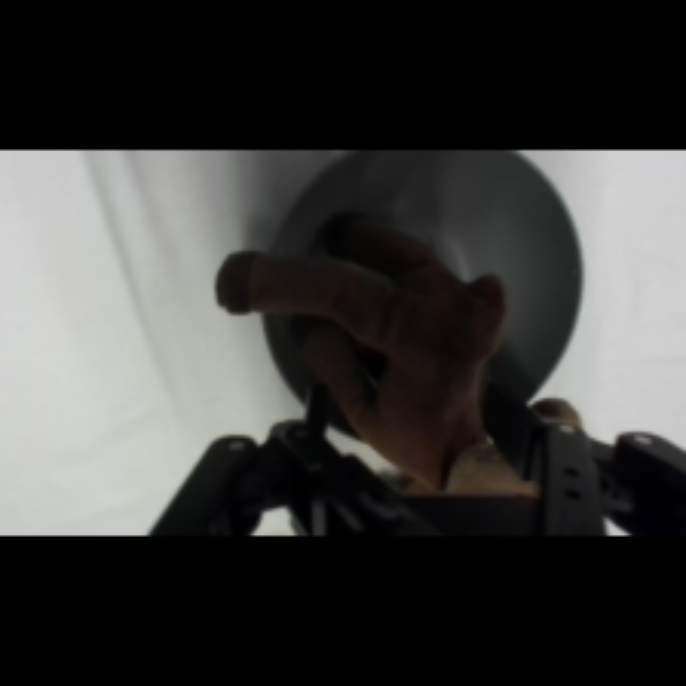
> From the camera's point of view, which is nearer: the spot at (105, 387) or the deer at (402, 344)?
deer at (402, 344)
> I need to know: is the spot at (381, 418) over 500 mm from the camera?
no
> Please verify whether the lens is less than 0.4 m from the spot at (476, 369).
yes
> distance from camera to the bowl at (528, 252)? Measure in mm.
221
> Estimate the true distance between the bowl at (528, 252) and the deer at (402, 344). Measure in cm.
11.4
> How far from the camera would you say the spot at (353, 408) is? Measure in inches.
7.7
